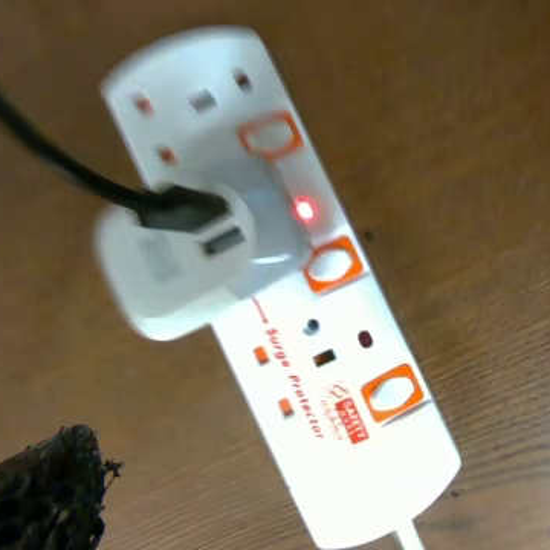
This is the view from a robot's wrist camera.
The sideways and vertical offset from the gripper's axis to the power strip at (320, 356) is 0.3in to the left and 1.4in down.
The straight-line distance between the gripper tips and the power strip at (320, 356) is 3.6in.
